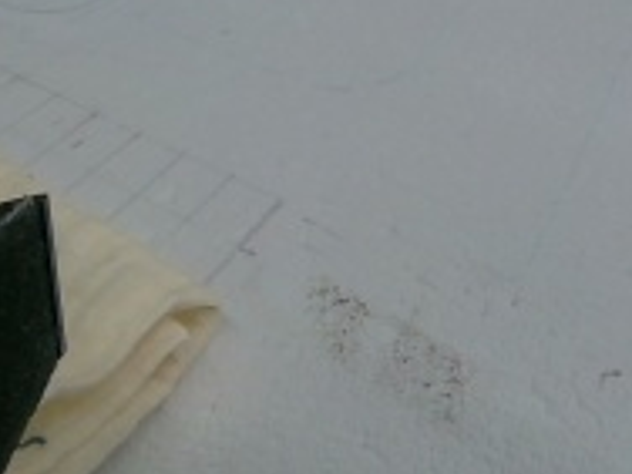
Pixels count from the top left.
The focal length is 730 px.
Tell me the distance between the camera and pixel (586,132). Roughly is fine. 270 millimetres
Say the depth of pixel (391,448). Roughly is fine. 179 millimetres
How far does the camera sit from pixel (448,438)? Roughly is fine. 182 millimetres
Give me the range from the camera to pixel (156,273). Roughly is fine. 178 millimetres
Pixel (448,438) to pixel (586,132), how far? Roughly is fine. 140 millimetres
Tell me the distance between the camera and pixel (623,468). Roughly is fine. 181 millimetres
